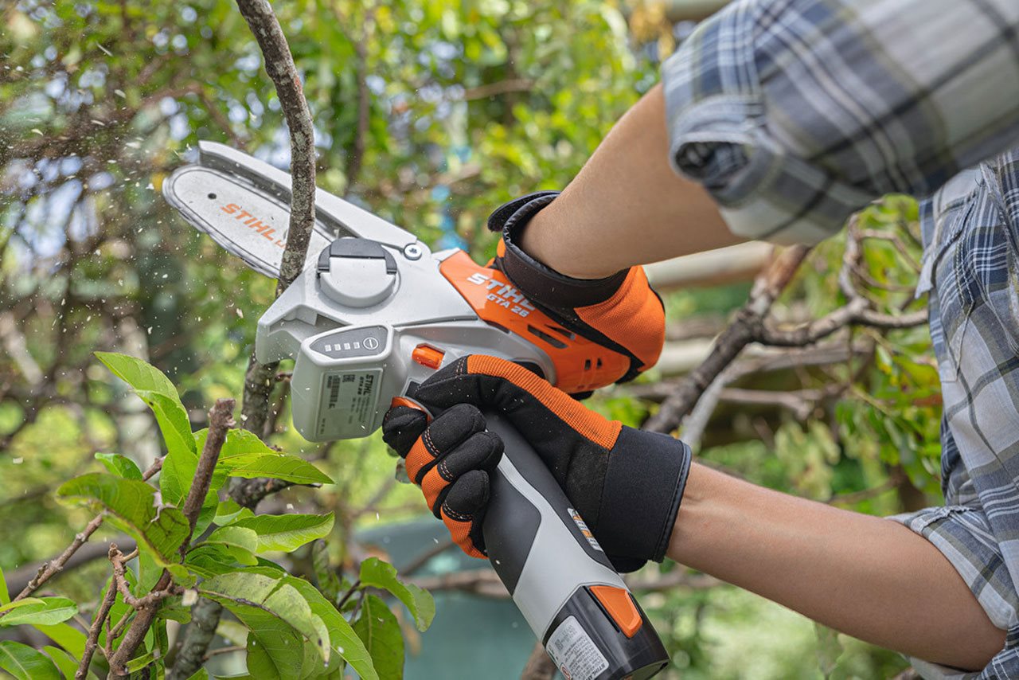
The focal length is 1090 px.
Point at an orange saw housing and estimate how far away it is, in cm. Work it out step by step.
Location: (533, 326)
Edge pixels: (443, 261), (614, 381)
Size in pixels = sqrt((614 - 443)^2 + (381 - 261)^2) = 209 px
Actual size ≈ 12.5 cm
Depth = focal length * actual size / size in pixels = 1090 * 12.5 / 209 = 65.2 cm
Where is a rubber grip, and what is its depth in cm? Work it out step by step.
Location: (537, 534)
Edge pixels: (490, 412), (561, 603)
Size in pixels = sqrt((561 - 490)^2 + (603 - 412)^2) = 204 px
Actual size ≈ 11.0 cm
Depth = focal length * actual size / size in pixels = 1090 * 11.0 / 204 = 58.8 cm
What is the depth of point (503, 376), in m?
0.616
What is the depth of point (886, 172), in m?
0.445
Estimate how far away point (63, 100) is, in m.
0.709
